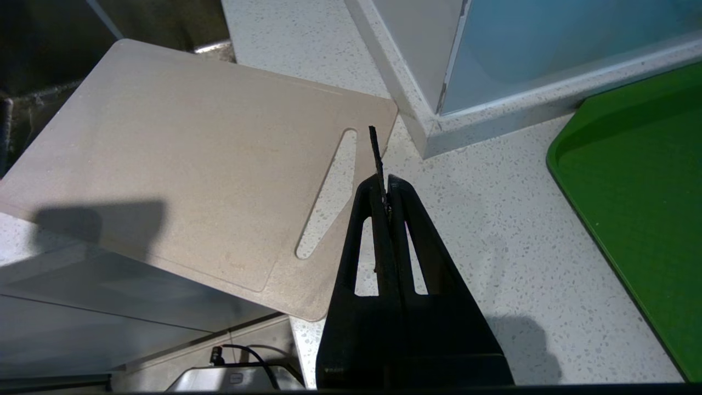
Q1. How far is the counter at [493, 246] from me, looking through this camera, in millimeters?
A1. 330 millimeters

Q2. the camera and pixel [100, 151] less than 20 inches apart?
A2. Yes

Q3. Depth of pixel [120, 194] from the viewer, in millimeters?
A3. 355 millimeters

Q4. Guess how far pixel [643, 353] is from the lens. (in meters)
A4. 0.286 meters

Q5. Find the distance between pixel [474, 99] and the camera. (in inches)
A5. 12.7 inches

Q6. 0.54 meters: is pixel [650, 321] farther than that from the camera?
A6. No

